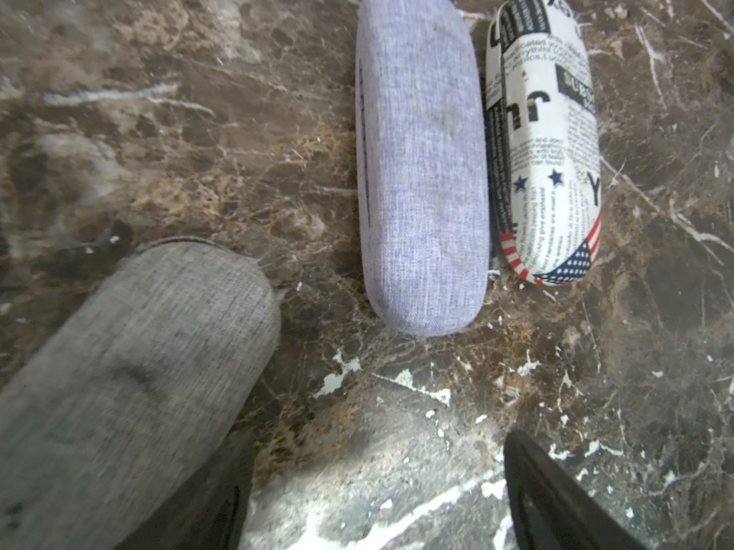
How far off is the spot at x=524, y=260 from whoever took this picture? 15.2 cm.
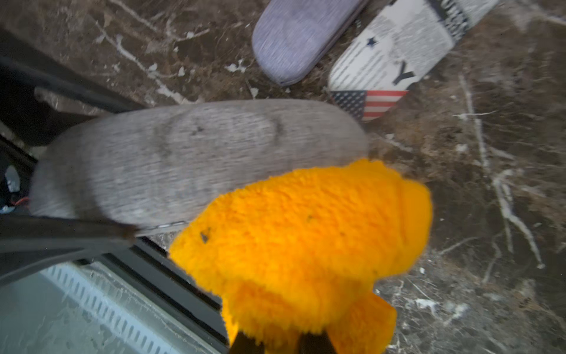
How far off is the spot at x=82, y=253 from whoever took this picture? 8.6 cm.
